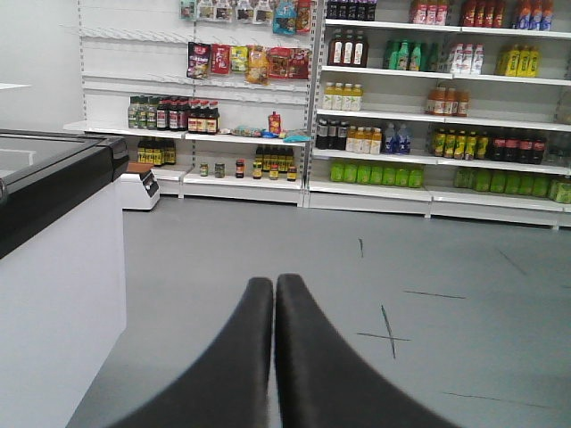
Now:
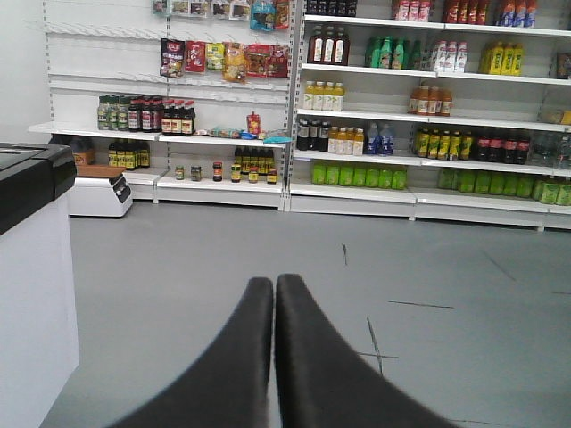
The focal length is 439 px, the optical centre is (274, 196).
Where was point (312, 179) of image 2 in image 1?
[331, 177]
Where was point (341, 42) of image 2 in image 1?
[360, 45]
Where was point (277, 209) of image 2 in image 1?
[296, 205]
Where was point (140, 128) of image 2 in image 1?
[167, 127]
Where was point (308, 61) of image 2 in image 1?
[328, 63]
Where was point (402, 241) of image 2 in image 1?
[418, 236]
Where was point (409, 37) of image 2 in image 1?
[427, 39]
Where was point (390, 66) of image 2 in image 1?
[407, 68]
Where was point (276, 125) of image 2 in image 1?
[296, 124]
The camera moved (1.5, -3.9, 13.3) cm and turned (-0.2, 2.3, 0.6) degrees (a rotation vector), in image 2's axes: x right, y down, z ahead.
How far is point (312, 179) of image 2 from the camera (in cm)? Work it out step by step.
In image 1: (331, 177)
Lens distortion: small
With the camera's turn undone = (331, 177) rotated by (0.2, -2.3, -0.6) degrees = (313, 175)
Shift in y = 175 - 179 = -4 px, too small to triangulate
Depth by eye ≈ 326.2 cm
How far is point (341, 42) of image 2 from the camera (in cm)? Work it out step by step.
In image 1: (360, 45)
Lens distortion: small
With the camera's turn undone = (360, 45) rotated by (0.2, -2.3, -0.6) degrees = (340, 44)
Shift in y = 44 - 42 = 2 px, too small to triangulate
Depth by eye ≈ 286.3 cm
